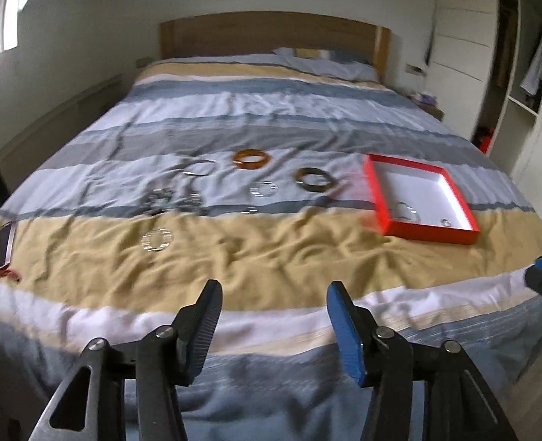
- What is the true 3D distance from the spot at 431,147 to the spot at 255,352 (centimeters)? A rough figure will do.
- About 77 centimeters
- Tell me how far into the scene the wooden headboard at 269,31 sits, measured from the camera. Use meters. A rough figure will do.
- About 1.42 meters
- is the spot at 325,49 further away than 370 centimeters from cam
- No
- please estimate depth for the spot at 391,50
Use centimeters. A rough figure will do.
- About 151 centimeters
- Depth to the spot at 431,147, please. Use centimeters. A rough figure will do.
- About 62 centimeters
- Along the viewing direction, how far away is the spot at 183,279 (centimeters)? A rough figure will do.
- About 29 centimeters
